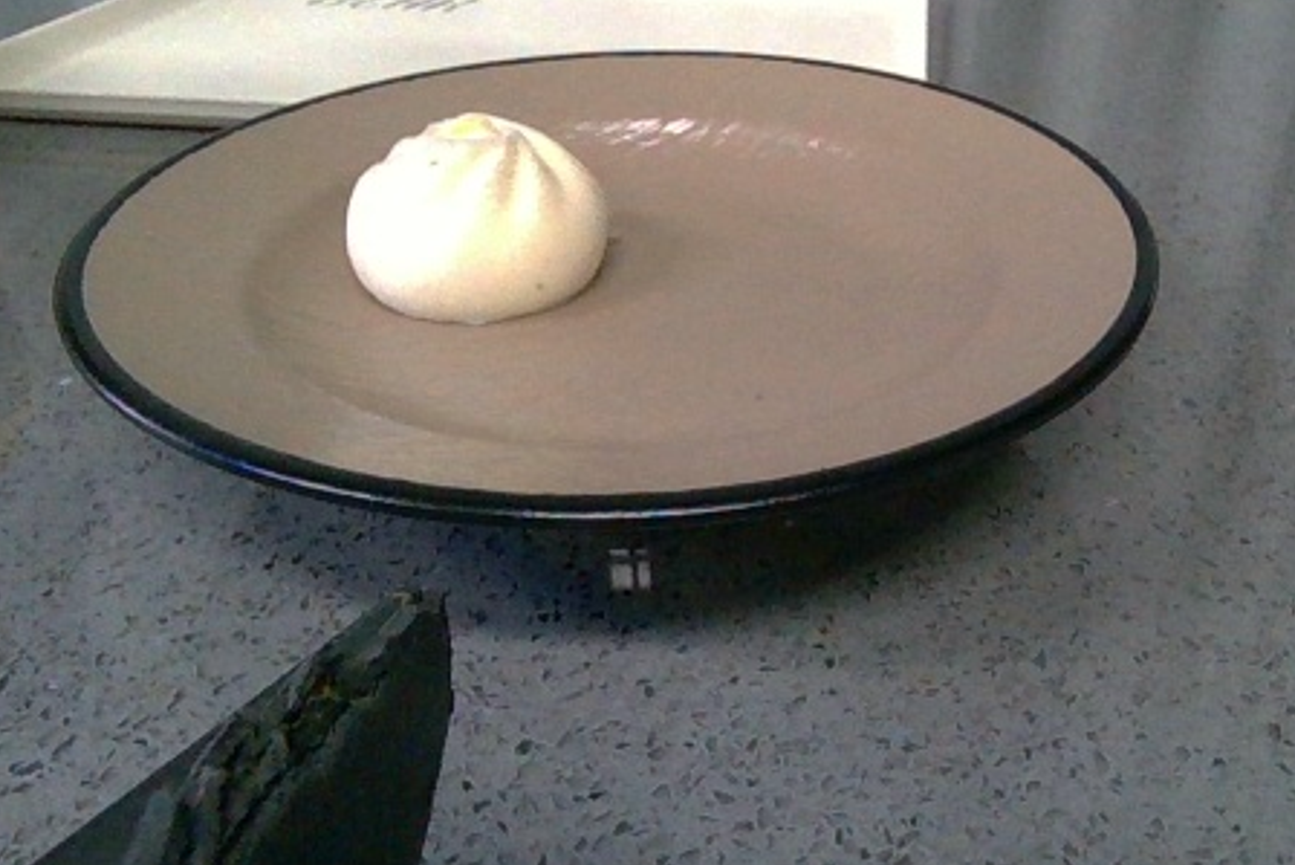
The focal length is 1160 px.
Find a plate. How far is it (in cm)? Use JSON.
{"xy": [865, 276], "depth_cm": 28.0}
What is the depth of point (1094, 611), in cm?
21.2
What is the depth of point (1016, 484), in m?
0.246
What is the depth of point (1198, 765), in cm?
18.3
